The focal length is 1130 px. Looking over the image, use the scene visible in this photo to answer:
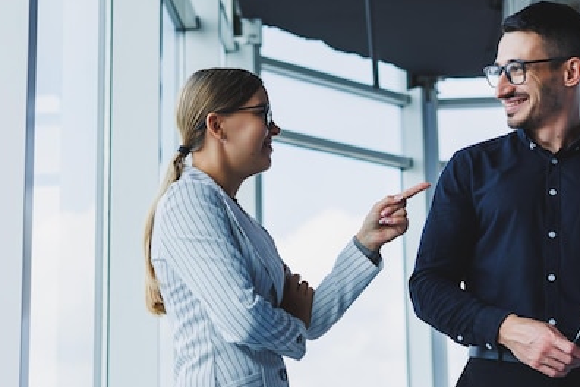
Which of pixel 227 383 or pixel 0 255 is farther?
pixel 0 255

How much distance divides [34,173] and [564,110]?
1.31 meters

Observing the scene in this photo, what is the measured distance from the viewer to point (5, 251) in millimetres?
2582

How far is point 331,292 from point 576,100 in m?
0.76

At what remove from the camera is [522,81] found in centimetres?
243

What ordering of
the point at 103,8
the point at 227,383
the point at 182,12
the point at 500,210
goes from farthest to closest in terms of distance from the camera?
the point at 182,12, the point at 103,8, the point at 500,210, the point at 227,383

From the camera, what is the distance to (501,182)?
234 cm

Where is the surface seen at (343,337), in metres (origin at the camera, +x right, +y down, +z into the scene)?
(0.39, 1.04, 8.14)

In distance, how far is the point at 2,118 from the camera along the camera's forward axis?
264cm

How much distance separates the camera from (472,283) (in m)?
2.30

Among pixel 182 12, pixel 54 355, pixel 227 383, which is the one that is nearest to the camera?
pixel 227 383

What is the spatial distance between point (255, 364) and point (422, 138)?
7.13m

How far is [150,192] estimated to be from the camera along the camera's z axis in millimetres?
4441

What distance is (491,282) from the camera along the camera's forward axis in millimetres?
2262

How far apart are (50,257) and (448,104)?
6.17 metres

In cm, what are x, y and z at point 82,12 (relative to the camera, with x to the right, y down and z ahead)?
(-71, -62, 390)

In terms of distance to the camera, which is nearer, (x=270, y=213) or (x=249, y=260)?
(x=249, y=260)

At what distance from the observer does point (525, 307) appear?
221 centimetres

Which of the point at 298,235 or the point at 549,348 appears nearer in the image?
the point at 549,348

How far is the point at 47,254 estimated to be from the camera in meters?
3.24

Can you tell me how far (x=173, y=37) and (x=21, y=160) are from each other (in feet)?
11.5

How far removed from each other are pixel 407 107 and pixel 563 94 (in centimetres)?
659

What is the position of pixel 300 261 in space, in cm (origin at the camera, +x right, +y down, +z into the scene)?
(8, 47, 784)
